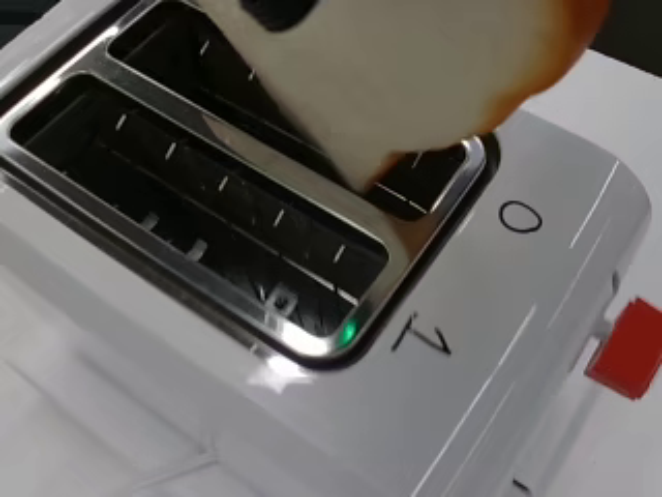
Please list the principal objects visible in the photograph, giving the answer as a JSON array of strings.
["toaster", "slice of bread", "red lever"]
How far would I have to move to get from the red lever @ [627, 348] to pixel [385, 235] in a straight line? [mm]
97
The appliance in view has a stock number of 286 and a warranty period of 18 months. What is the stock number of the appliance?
286
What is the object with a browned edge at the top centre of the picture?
A slice of bread
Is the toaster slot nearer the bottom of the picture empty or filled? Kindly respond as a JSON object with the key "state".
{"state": "empty"}
